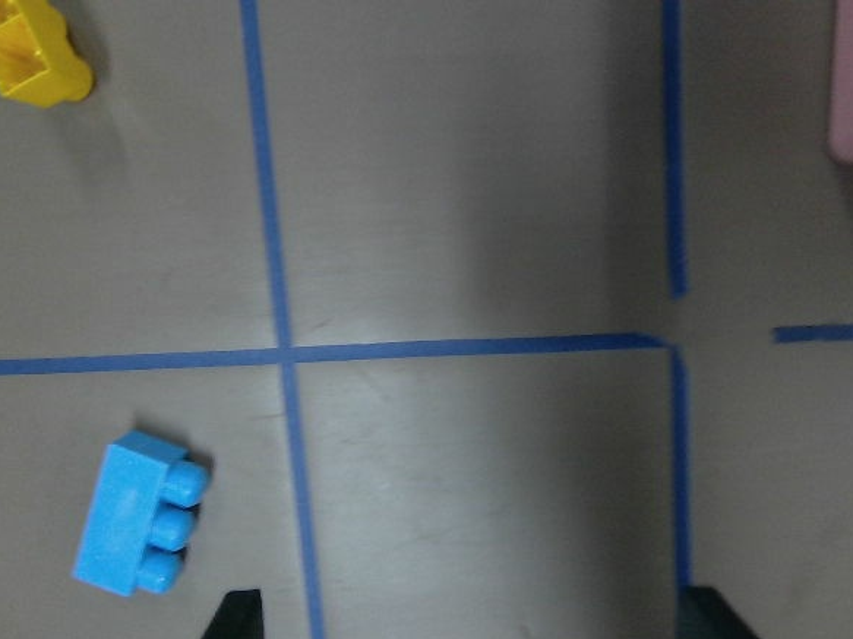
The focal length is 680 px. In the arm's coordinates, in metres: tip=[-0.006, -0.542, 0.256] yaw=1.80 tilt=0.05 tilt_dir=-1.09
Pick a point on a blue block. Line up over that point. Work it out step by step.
Blue block: at (139, 522)
Where the gripper would land: (466, 392)
Error right in the image ~ -0.204 m
Error up in the image ~ -0.076 m
Image right, in the arm's axes = (cos(yaw), sin(yaw)) = (cos(1.80), sin(1.80)) = (-0.227, 0.974)
Image up, in the arm's axes = (-sin(yaw), cos(yaw)) = (-0.974, -0.227)
Move = error right * image right + error up * image up = -0.204 * (-0.227, 0.974) + (-0.076) * (-0.974, -0.227) = (0.120, -0.181) m
Goal = tip + move = (-0.006, -0.542) + (0.120, -0.181) = (0.114, -0.723) m
Distance to move = sqrt(0.120**2 + (-0.181)**2) = 0.217 m
Lined up before the move (within 0.02 m)? 0.217 >= 0.02, so no
